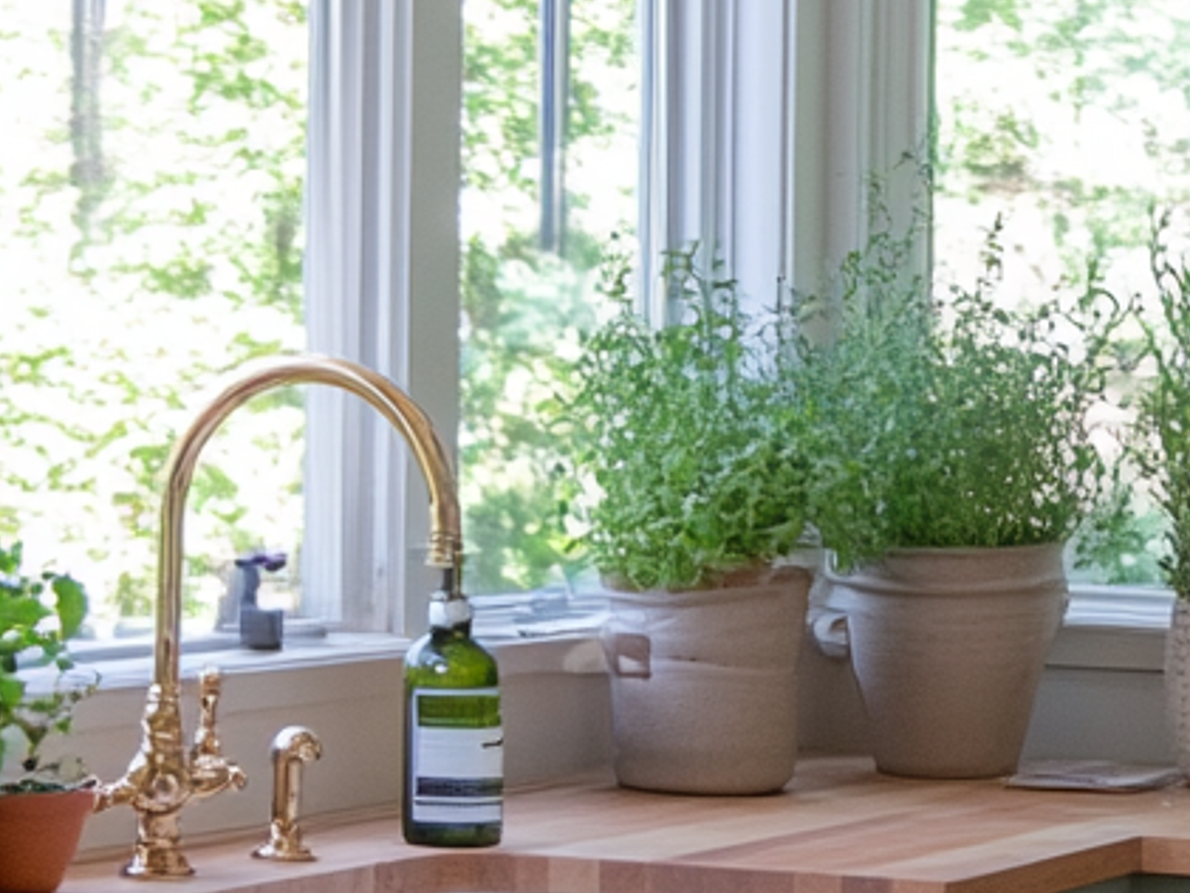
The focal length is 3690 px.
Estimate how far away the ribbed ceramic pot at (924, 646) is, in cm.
367.0
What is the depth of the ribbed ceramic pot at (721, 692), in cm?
350.2
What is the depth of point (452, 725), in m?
3.055
